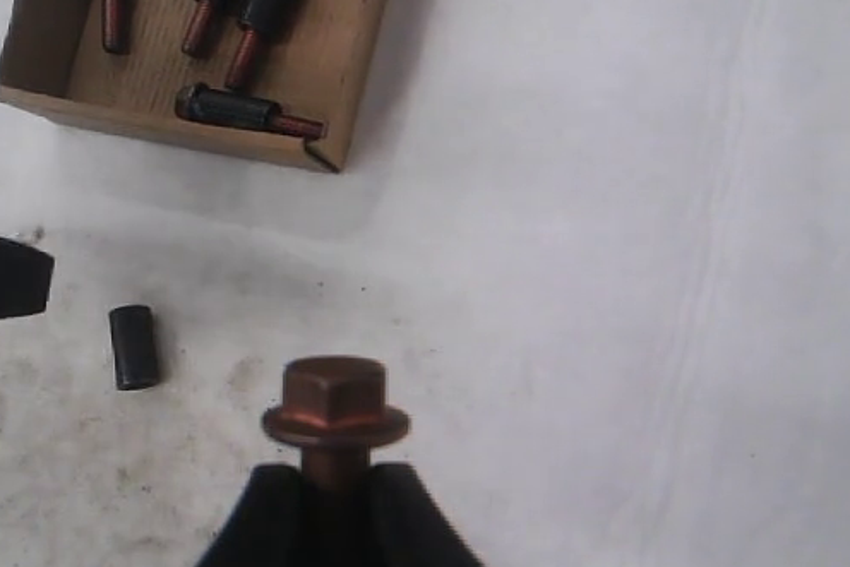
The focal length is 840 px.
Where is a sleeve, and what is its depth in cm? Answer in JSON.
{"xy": [132, 348], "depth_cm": 35.3}
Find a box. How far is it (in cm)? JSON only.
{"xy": [28, 21], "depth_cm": 37.9}
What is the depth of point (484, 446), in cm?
31.6
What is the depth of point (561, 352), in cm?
31.3
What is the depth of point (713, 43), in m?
0.314
